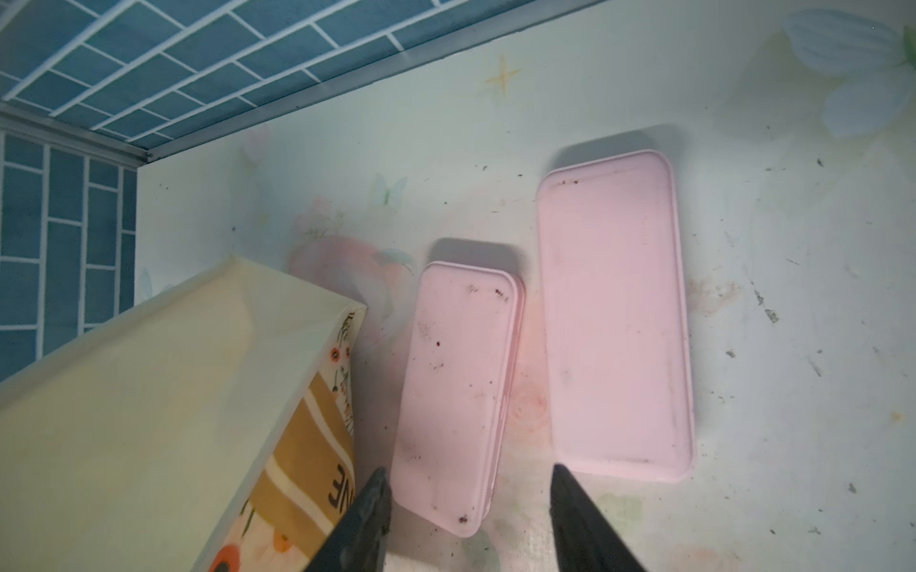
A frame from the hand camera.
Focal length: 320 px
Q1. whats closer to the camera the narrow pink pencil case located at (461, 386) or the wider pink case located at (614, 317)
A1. wider pink case

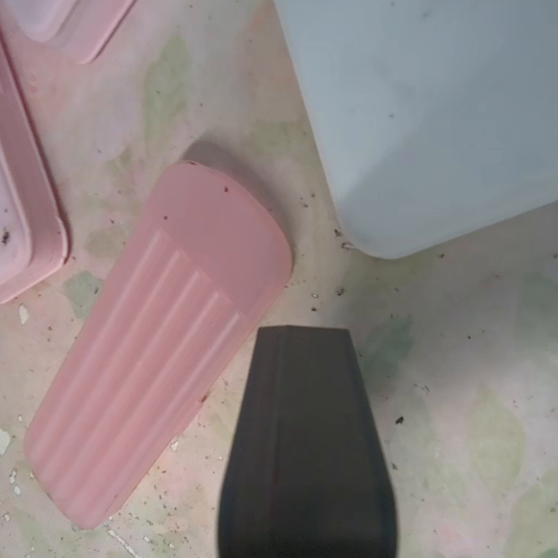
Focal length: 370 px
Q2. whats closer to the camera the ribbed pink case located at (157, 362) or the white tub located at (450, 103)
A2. white tub

